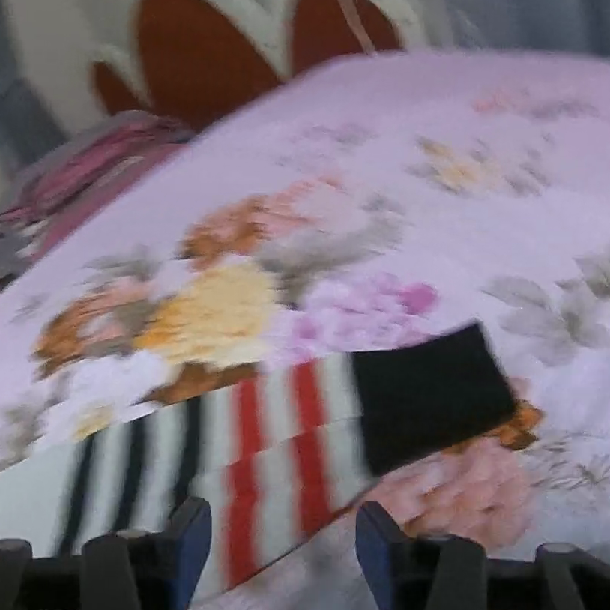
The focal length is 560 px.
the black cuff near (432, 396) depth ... 26.7 centimeters
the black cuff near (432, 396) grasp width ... 7.5 centimeters
